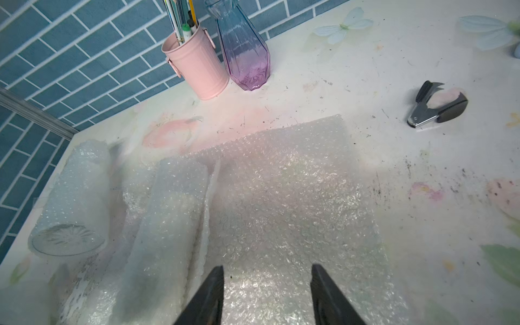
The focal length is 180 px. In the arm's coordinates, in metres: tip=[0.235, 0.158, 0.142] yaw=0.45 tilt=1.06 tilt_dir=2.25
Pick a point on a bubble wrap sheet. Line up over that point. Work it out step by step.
Bubble wrap sheet: at (291, 218)
Spot straight below the gripper: (309, 281)
Gap right in the picture ~ -0.014 m
Gap up in the picture ~ 0.067 m
Picture right, in the arm's axes = (cos(yaw), sin(yaw)) = (cos(0.45), sin(0.45)) = (0.900, 0.435)
Picture up, in the arm's axes = (-sin(yaw), cos(yaw)) = (-0.435, 0.900)
Move = gap right * picture right + gap up * picture up = -0.014 * (0.900, 0.435) + 0.067 * (-0.435, 0.900) = (-0.042, 0.054) m
New position = tip + move = (0.235, 0.158) + (-0.042, 0.054) = (0.193, 0.212) m
Length of the move = sqrt((-0.042)**2 + 0.054**2) = 0.068 m
Lined up already (within 0.02 m)? 0.068 >= 0.02, so no
